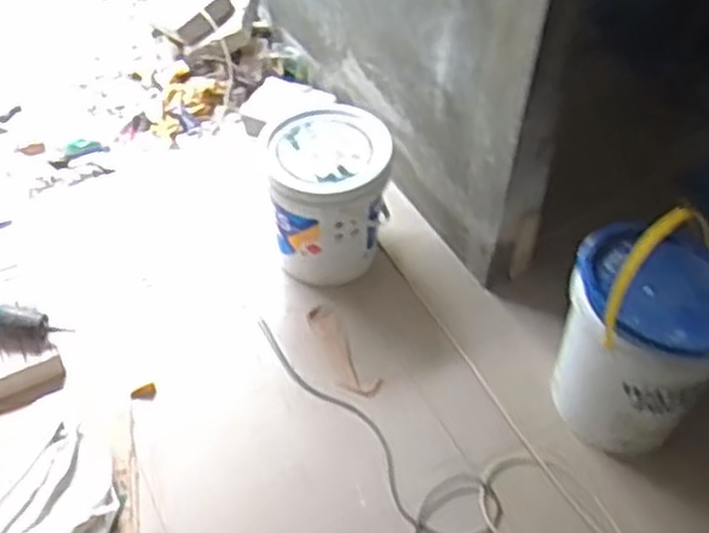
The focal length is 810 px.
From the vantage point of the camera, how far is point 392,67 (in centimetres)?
188.7

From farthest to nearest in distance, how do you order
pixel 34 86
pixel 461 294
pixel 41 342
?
pixel 34 86, pixel 461 294, pixel 41 342

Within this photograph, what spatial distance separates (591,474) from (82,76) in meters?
1.754

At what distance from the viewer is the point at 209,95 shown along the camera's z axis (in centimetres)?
233.5

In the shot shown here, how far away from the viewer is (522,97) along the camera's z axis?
1.500 metres

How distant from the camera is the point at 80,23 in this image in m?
2.451

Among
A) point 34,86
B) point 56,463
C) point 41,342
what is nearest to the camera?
point 56,463

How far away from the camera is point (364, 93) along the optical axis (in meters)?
2.079

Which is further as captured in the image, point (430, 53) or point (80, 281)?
point (80, 281)

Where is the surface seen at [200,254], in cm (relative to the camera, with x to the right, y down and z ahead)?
(-38.4, -3.1, 200.1)

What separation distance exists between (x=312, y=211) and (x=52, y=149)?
0.920 metres

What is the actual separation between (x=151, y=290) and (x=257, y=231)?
29.8 cm

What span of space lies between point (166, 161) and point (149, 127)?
153mm

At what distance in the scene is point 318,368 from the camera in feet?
5.922

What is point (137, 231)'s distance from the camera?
2040 mm

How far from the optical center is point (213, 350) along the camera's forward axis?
6.004 feet

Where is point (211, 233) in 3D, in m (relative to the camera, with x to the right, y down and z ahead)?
(-0.367, -0.087, 2.050)

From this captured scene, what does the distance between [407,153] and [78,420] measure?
3.202 ft

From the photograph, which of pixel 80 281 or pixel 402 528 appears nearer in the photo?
pixel 402 528

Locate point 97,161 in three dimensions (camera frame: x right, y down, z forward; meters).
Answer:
(-0.713, -0.292, 2.201)

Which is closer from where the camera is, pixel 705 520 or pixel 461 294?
pixel 705 520

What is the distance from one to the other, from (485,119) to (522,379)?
0.603m

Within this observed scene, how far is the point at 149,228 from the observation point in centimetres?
205.3
